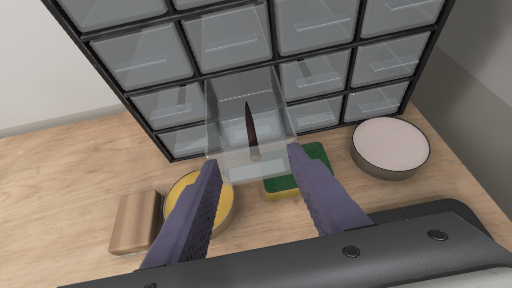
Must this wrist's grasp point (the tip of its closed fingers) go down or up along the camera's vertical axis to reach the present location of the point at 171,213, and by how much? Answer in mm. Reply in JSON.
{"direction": "down", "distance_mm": 20}

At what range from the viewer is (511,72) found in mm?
340

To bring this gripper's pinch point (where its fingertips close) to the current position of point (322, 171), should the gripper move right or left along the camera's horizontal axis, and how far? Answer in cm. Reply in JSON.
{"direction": "right", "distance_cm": 4.1}

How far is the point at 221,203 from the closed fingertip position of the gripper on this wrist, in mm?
139

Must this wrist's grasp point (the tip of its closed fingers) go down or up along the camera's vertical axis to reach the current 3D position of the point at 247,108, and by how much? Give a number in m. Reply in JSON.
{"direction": "up", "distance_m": 0.066}

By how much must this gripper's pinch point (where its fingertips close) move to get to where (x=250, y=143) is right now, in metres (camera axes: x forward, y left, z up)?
(0.079, 0.005, 0.018)

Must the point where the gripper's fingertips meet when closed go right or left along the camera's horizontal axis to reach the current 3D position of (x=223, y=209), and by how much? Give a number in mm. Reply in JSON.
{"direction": "left", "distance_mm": 41}

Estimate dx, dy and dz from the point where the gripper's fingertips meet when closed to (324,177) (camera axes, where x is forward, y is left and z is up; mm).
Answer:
(-75, -40, -1)

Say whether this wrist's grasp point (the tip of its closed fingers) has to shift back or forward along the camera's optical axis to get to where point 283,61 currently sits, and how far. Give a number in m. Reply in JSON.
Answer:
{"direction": "forward", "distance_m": 0.078}

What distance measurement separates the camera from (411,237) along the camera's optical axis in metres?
0.07

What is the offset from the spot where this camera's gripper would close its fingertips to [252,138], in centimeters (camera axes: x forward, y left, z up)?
(8.3, 0.3, 2.4)

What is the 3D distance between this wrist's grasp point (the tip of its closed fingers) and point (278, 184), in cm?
12.1

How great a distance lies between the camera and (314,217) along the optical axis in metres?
0.13

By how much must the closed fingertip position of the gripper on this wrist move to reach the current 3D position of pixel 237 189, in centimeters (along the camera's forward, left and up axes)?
(15.1, 2.6, -5.1)

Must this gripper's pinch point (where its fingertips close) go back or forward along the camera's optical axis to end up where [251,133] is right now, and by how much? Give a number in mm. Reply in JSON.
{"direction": "forward", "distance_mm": 88}

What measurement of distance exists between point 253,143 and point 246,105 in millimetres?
73

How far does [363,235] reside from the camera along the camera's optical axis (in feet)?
0.23

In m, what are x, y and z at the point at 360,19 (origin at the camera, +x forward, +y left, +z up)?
(0.261, -0.114, 0.136)
